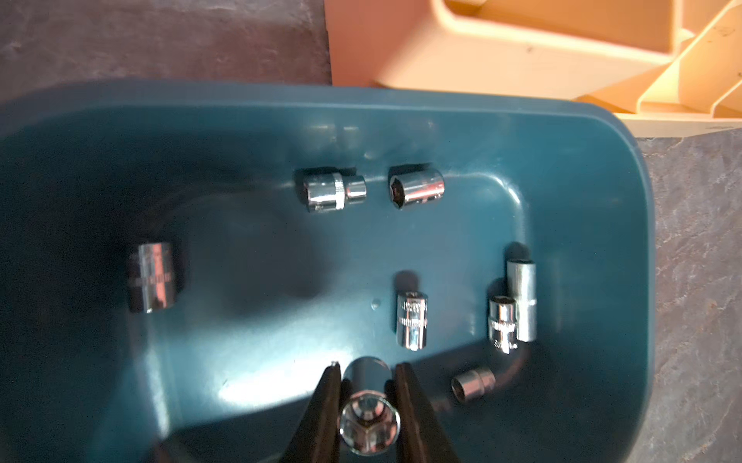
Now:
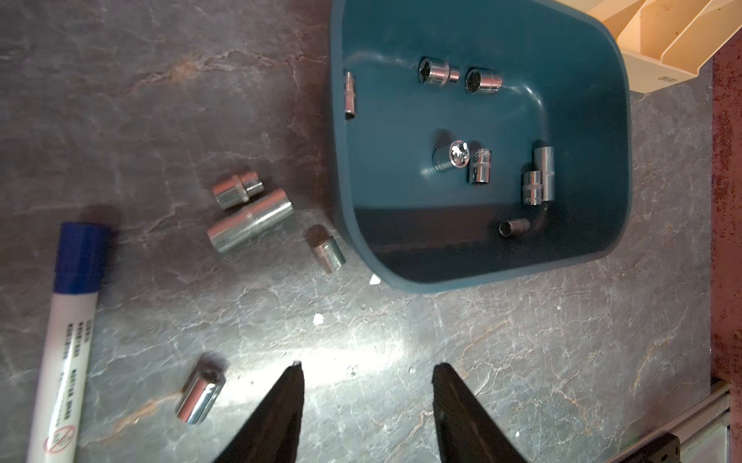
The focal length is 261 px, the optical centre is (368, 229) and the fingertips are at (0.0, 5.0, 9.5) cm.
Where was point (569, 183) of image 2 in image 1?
[560, 313]
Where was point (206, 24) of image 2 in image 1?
out of view
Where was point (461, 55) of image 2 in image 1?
[373, 158]
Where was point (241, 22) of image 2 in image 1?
out of view
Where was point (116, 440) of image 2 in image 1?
out of view
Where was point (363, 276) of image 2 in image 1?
out of view
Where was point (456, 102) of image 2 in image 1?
[372, 222]
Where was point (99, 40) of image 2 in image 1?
out of view
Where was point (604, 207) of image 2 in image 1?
[609, 377]
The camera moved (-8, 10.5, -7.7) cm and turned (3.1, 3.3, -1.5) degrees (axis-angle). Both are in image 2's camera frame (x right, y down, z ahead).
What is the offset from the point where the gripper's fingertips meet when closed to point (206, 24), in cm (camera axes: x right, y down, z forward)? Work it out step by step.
Same point in image 1: out of view, so can't triangulate
Depth ≈ 15.3 cm
Right of the camera ≈ -9.5 cm
Down from the camera ≈ -11.3 cm
From the fingertips = (right, down, depth) − fingertips = (-9.5, -11.3, 15.3) − (0.0, 5.0, 9.5) = (-9.5, -16.3, 5.8) cm
Would the fingertips close on that exact spot? no
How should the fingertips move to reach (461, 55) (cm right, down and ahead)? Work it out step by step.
Same point in image 1: (373, 158)
Lens distortion: small
Without the rotation = (373, 158) rotated by (-3.1, -3.3, 1.5) degrees = (360, 173)
Parallax in y = 173 − 55 = 118 px
Pixels from centre = 173 − 229 = -56 px
Depth = (focal length × move down − pixels from centre × move ahead) ÷ parallax = (261 × 10.5 − (-56) × (-7.7)) ÷ 118 = (2740.5 − 431.2) ÷ 118 = 2309.3 ÷ 118 = 19.6 cm
Right of the camera ≈ 7.0 cm
Down from the camera ≈ -12.3 cm
From the fingertips = (right, down, depth) − fingertips = (7.0, -12.3, 19.6) − (0.0, 5.0, 9.5) = (7.0, -17.3, 10.1) cm
Would the fingertips close on that exact spot? no
